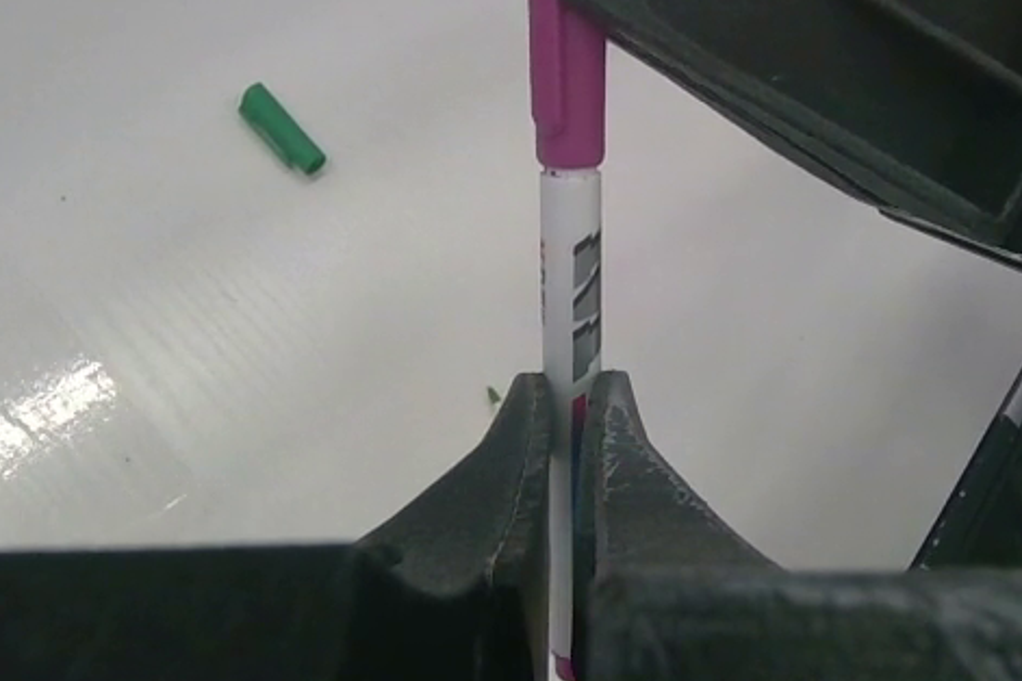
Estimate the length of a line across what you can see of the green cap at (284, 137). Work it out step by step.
Actual size ≈ 4.5 cm
Opposite edges: (243, 92), (318, 173)
Size in pixels = sqrt((318 - 243)^2 + (173 - 92)^2) = 110 px
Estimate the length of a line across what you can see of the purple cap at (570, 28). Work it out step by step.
Actual size ≈ 1.0 cm
Opposite edges: (530, 28), (599, 28)
Size in pixels = 599 - 530 = 69 px
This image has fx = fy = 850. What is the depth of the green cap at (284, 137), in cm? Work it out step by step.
Distance = focal length * actual size / size in pixels = 850 * 4.5 / 110 = 34.8 cm
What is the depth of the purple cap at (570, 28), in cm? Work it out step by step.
Distance = focal length * actual size / size in pixels = 850 * 1.0 / 69 = 12.3 cm
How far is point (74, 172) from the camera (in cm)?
30.4
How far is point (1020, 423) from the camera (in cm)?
43.4
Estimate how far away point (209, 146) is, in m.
0.33
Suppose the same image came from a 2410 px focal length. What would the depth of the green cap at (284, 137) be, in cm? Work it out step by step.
Distance = focal length * actual size / size in pixels = 2410 * 4.5 / 110 = 98.6 cm
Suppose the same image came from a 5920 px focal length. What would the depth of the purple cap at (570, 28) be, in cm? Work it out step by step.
Distance = focal length * actual size / size in pixels = 5920 * 1.0 / 69 = 85.8 cm
